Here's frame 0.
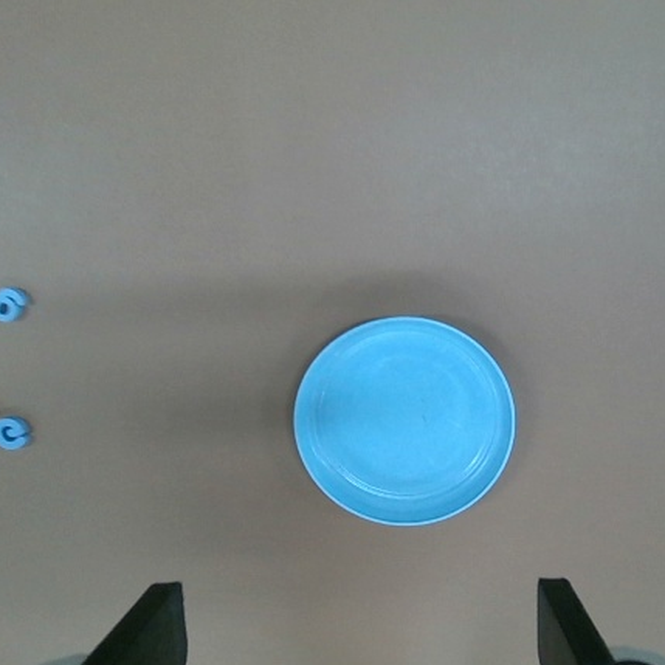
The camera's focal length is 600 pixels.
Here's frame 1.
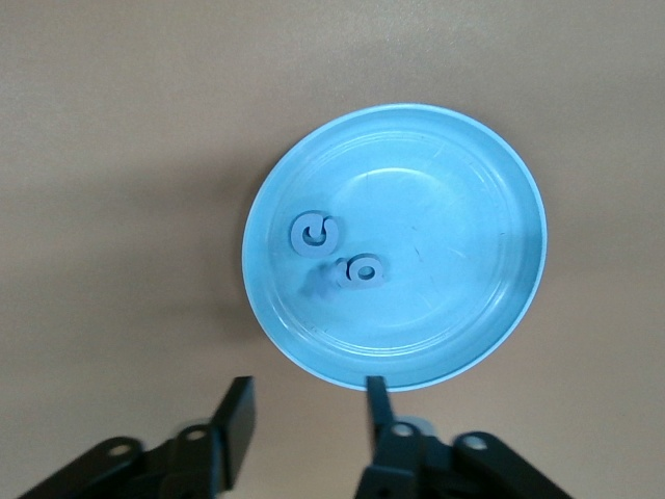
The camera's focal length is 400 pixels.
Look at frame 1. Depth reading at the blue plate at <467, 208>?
27.1 centimetres
